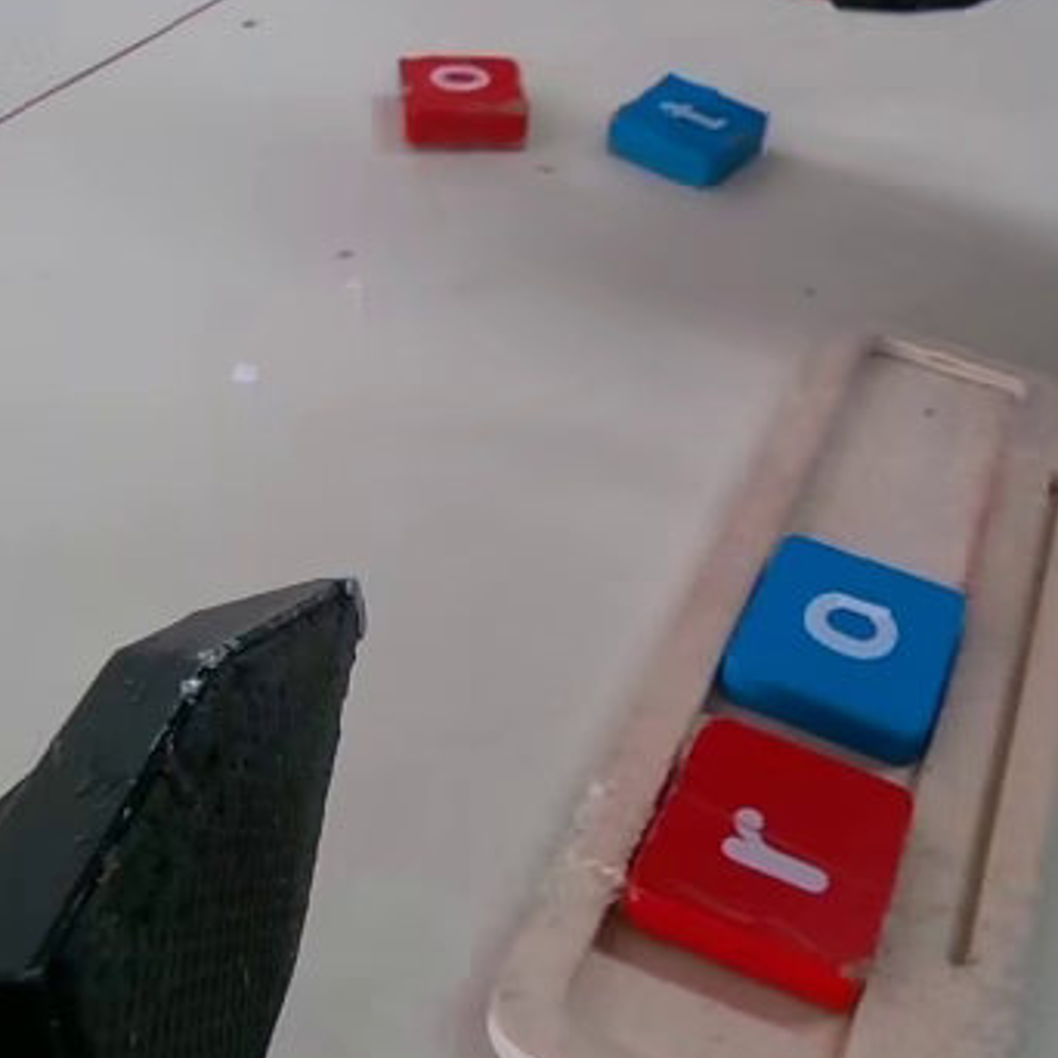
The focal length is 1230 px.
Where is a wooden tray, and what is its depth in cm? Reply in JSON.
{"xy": [954, 468], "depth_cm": 21.7}
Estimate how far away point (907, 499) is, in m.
0.209
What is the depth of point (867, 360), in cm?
23.8
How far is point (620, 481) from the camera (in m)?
0.200
